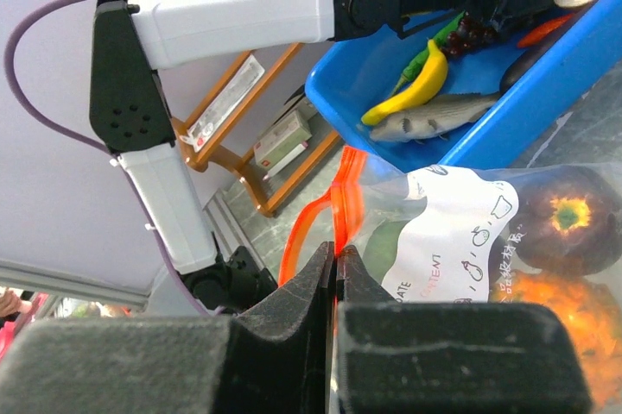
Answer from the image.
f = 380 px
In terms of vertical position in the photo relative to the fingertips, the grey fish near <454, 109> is further up.
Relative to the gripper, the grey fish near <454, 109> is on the right.
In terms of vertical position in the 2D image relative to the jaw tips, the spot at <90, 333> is further down.
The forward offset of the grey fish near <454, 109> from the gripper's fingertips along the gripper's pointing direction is 338 millimeters.
